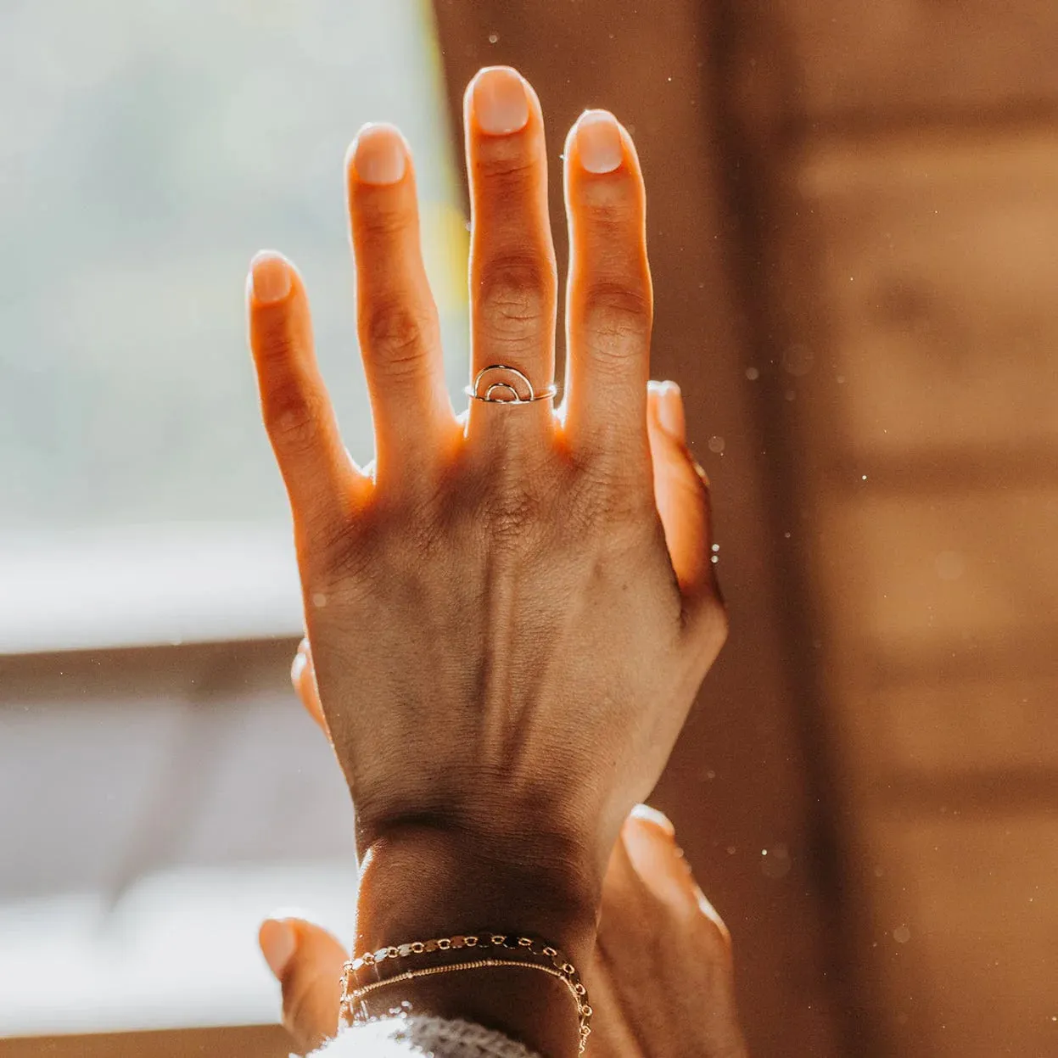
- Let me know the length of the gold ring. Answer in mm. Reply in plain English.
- Probably 19 millimeters.
